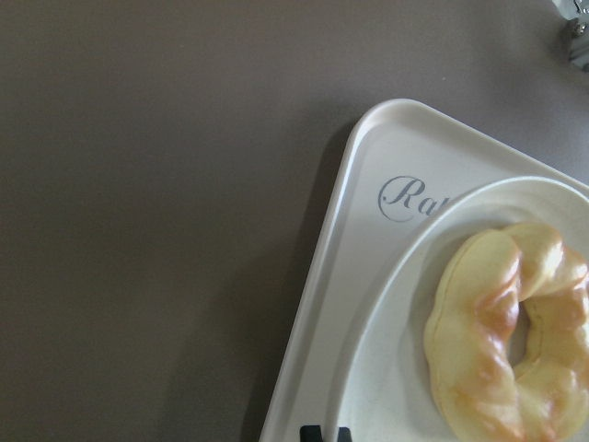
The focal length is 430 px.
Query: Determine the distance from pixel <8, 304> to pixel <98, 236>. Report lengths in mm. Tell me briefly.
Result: 45 mm
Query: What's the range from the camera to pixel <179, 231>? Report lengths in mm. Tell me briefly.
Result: Close to 205 mm.
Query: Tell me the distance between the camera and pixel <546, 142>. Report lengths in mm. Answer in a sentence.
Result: It's about 288 mm away.
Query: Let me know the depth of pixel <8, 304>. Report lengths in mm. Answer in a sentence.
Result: The depth is 179 mm.
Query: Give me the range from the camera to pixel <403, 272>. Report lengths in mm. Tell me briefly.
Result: Maybe 201 mm.
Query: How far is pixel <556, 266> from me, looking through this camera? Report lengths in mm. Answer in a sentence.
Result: I'd estimate 201 mm.
